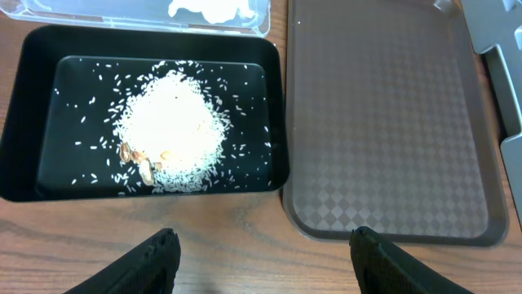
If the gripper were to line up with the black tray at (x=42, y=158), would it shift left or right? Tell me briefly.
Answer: From what I can see, left.
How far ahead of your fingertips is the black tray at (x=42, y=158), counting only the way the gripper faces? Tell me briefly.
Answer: Close to 17.0 centimeters.
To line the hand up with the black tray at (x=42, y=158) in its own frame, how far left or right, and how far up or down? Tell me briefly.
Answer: Shift 23.1 centimeters to the left and 6.0 centimeters down.
